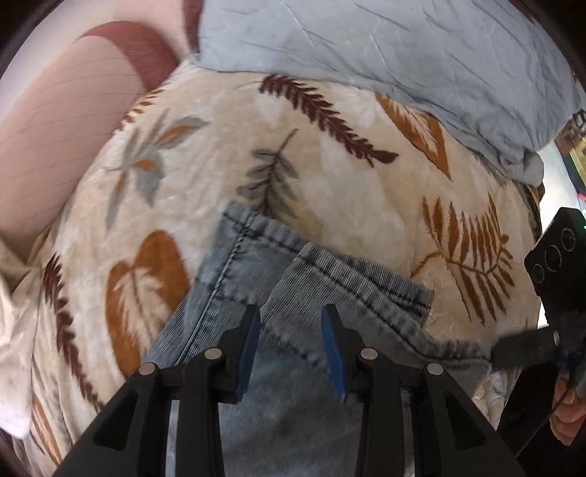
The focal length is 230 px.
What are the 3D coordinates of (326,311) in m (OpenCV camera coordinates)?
(0.018, 0.029, 0.106)

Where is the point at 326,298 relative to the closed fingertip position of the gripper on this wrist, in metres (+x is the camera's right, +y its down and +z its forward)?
(0.023, -0.006, 0.004)

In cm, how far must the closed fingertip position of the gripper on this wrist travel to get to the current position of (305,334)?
2.0

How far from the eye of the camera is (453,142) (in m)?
0.209

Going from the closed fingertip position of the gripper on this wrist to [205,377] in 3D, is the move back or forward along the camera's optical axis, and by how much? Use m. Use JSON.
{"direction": "back", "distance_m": 0.067}

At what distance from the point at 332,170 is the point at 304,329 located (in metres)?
0.138

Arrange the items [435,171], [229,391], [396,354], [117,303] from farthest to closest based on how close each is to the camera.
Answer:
[435,171], [117,303], [396,354], [229,391]

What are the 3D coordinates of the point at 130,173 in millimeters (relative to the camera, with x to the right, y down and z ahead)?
(-186, -91, 203)

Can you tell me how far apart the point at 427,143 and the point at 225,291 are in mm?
265

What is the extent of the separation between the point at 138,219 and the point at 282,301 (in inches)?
6.35

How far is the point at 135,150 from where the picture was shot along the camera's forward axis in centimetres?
21.7

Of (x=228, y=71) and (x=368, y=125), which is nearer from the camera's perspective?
(x=368, y=125)

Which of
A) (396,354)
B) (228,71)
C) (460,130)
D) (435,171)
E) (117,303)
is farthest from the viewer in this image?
(228,71)

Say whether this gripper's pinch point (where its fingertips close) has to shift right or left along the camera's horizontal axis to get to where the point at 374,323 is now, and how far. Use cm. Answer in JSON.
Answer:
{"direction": "right", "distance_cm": 5.3}

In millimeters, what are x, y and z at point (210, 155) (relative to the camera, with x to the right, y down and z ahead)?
(-78, -97, 201)

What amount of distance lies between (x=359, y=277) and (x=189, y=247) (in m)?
0.131

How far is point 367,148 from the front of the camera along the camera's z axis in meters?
0.200

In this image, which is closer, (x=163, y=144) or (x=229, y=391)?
(x=229, y=391)

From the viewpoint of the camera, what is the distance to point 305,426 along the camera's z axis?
4.57 inches

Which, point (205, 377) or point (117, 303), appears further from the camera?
point (117, 303)

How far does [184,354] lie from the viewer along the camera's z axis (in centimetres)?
13.3

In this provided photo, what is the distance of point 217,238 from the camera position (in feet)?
0.488

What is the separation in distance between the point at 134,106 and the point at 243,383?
1.372 feet

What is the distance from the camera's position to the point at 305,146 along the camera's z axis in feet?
0.664

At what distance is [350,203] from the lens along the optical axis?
178 millimetres

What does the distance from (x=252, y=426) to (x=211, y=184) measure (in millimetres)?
199

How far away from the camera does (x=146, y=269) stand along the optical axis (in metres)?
0.166
